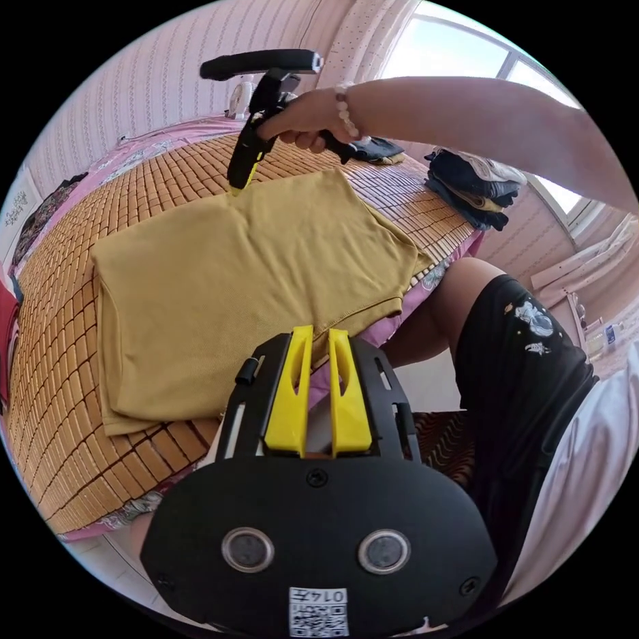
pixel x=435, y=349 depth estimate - 47.6 cm
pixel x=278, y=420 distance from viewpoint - 6.6 cm
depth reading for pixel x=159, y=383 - 14.7 cm
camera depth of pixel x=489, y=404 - 20.2 cm
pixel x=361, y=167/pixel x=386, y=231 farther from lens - Pixel x=361, y=167
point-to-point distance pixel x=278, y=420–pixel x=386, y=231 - 35.0 cm
